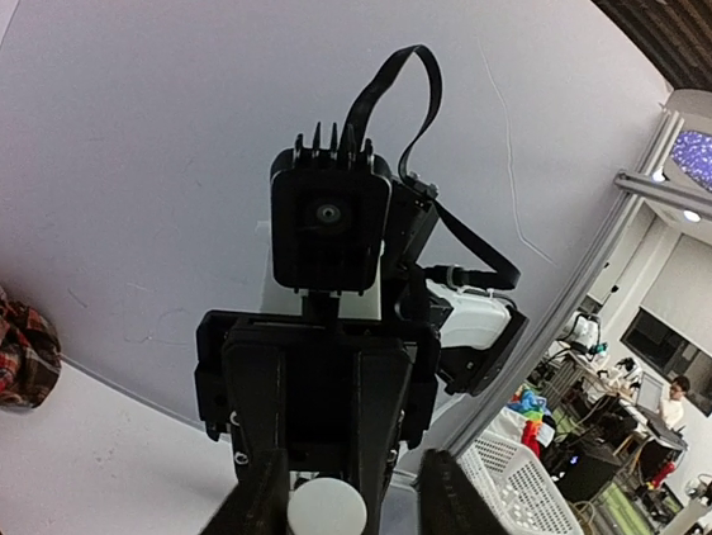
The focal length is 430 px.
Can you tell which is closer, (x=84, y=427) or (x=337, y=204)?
(x=337, y=204)

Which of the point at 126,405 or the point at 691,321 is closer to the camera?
the point at 126,405

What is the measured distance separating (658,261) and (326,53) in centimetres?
565.2

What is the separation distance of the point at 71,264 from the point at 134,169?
0.656 ft

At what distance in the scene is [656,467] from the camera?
10.896 feet

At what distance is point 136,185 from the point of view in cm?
57.3

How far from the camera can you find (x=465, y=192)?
0.619m

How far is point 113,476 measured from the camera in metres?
0.497

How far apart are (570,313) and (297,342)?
0.676 metres

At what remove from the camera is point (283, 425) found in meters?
0.132

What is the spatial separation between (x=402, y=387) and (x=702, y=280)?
5.507 meters

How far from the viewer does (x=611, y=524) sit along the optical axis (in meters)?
2.486

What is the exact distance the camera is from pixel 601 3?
189.1 centimetres

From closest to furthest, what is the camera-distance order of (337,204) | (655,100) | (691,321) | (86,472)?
1. (337,204)
2. (86,472)
3. (655,100)
4. (691,321)

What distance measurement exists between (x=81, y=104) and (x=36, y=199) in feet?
0.572

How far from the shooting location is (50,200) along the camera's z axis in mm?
560

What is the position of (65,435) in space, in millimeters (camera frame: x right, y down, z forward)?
(-422, 249, 500)

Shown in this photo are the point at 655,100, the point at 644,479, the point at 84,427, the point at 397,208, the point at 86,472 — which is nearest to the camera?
the point at 397,208

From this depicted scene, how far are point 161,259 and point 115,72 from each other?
11.38 inches

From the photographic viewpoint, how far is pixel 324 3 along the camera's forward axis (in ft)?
1.663

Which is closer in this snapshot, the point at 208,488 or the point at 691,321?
the point at 208,488

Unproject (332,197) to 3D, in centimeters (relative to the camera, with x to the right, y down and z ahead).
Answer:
(-0.7, -2.0, 12.4)

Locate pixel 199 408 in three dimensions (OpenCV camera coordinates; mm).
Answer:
(-68, 62, 174)
